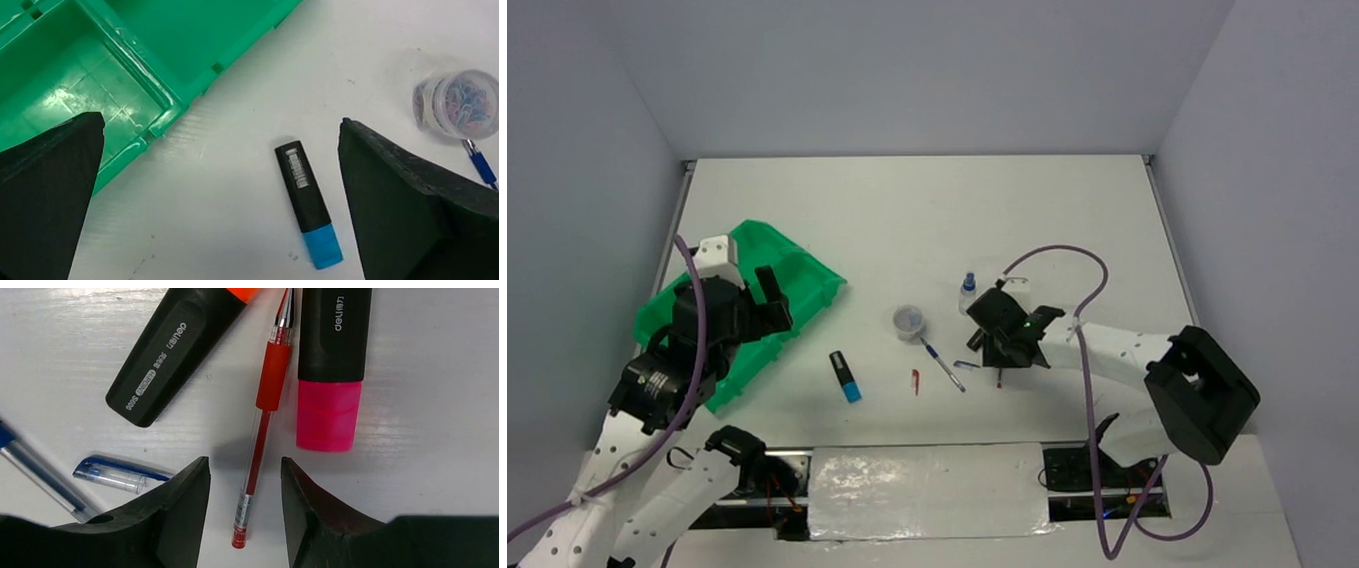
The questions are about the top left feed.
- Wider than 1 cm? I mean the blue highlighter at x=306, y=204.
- Yes
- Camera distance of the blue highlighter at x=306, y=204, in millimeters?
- Roughly 356 mm.
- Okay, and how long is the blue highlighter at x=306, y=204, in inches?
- 4.1 in or so.
